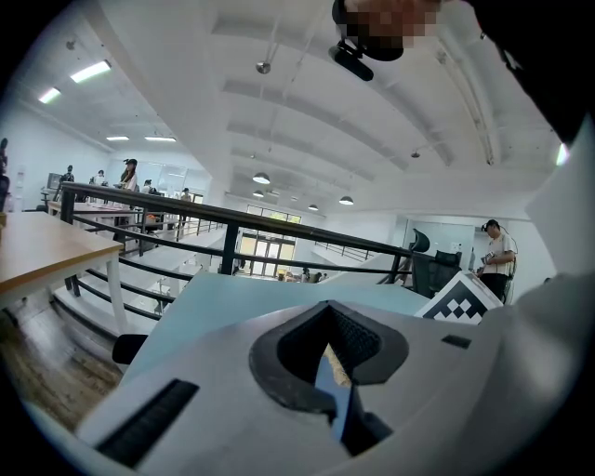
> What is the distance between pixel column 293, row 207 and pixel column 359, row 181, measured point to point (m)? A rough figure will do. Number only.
3.58
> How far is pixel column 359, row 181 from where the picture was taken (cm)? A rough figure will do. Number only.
577
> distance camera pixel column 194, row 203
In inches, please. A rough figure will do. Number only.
26
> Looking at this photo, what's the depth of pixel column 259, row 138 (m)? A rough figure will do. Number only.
4.09
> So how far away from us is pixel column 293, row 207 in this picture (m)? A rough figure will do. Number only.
7.45
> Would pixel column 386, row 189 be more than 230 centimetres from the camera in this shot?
Yes.
